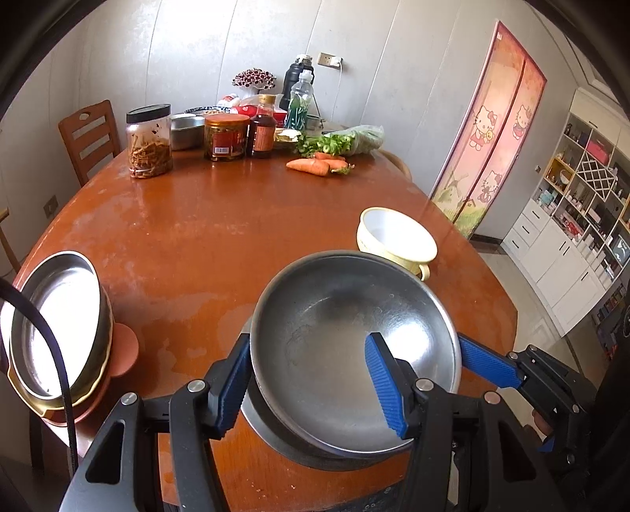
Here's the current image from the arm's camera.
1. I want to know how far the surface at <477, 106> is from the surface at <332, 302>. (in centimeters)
190.8 cm.
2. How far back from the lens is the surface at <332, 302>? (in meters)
0.155 m.
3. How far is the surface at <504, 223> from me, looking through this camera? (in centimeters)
218.0 cm.
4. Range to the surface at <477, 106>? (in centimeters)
108.8 cm.
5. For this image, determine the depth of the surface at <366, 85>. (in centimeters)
98.8 cm.
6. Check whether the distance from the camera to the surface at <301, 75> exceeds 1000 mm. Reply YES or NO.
NO.
